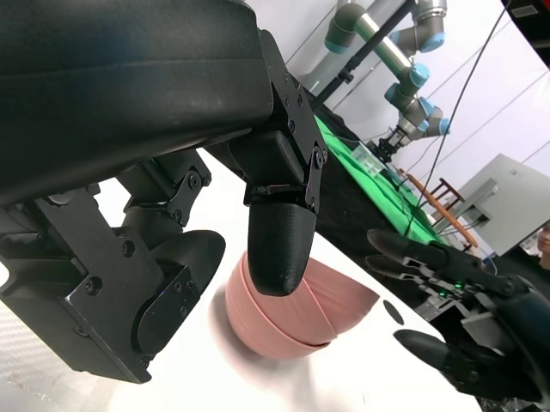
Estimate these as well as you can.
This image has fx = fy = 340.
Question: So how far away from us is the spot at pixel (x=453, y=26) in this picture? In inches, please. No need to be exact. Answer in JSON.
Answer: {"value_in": 73}

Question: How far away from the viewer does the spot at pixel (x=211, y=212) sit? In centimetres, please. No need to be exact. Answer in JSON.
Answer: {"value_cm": 45}

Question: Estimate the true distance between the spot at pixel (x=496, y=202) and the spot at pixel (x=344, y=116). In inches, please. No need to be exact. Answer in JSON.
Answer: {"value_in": 36}

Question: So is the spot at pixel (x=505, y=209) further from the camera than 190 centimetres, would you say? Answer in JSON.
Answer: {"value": false}

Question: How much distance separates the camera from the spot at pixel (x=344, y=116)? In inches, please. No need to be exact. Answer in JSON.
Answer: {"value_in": 79}

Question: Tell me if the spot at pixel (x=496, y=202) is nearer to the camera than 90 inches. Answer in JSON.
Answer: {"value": true}

